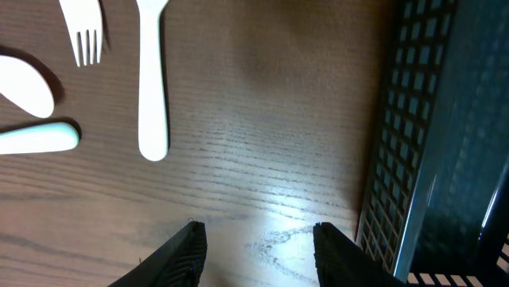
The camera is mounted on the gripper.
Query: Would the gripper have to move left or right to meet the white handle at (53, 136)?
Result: Left.
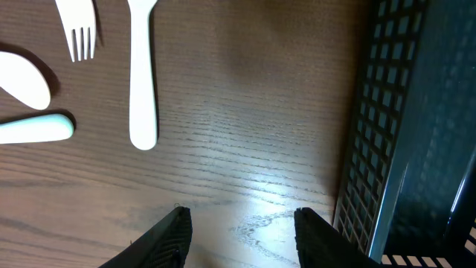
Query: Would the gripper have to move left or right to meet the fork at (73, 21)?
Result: Left.
